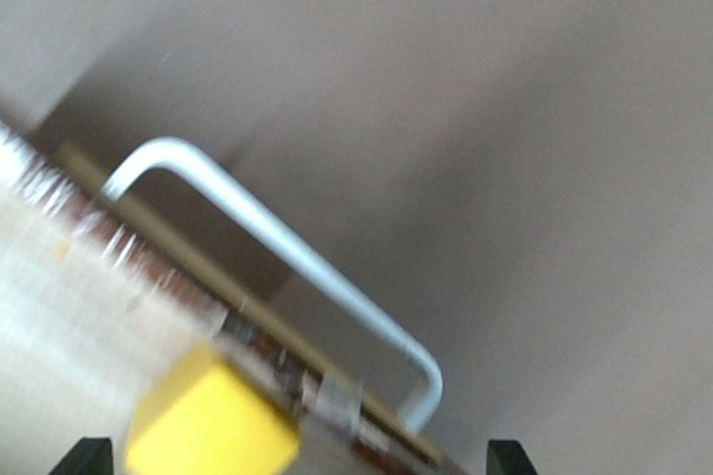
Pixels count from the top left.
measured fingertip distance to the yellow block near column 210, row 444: 0.094 meters
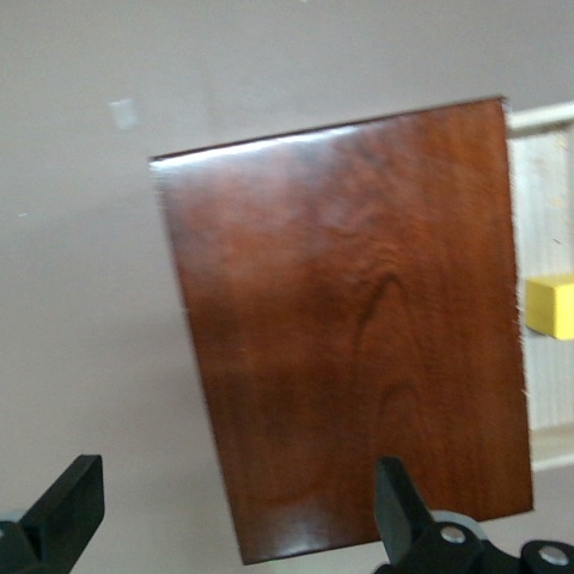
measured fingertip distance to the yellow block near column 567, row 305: 0.366 meters
